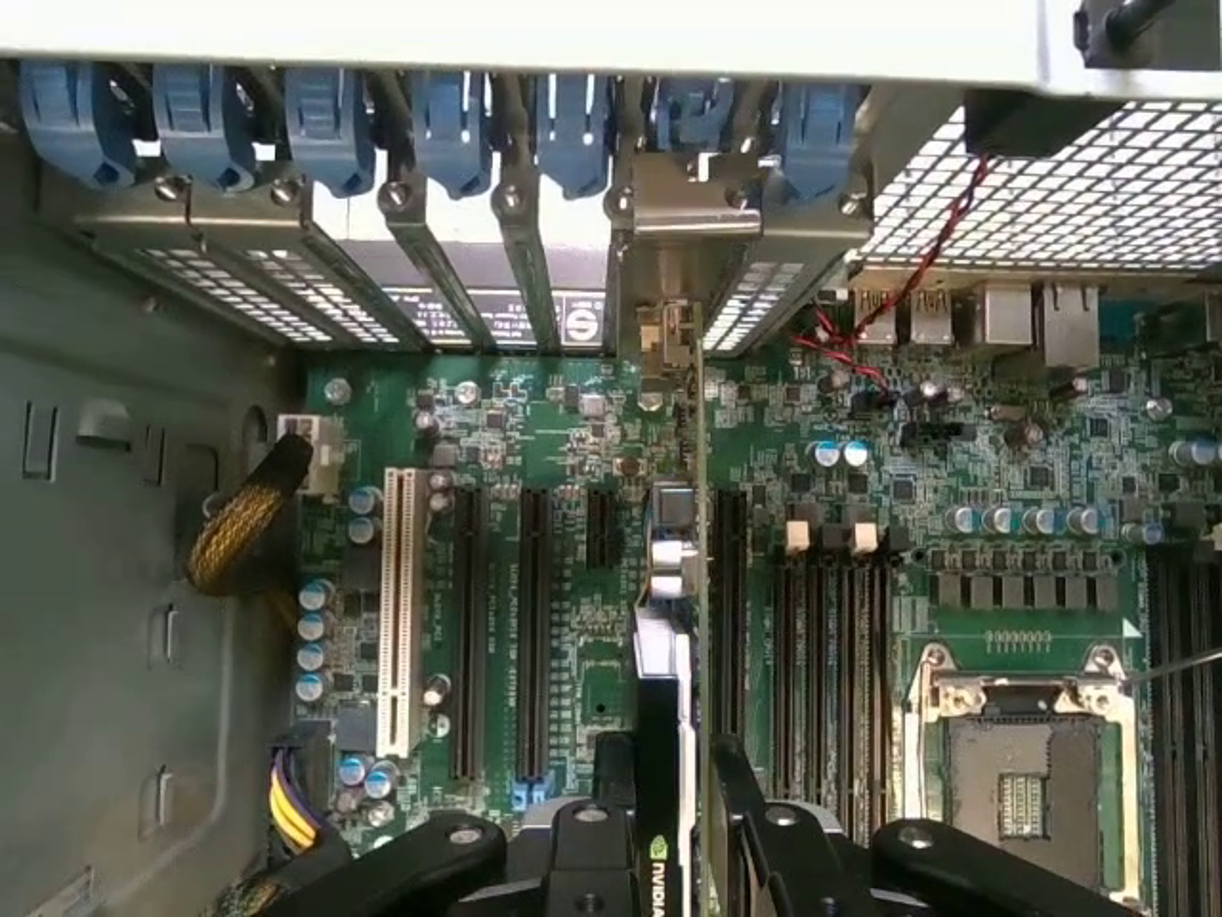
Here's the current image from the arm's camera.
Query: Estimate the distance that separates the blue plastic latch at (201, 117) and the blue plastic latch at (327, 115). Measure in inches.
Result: 0.8 inches
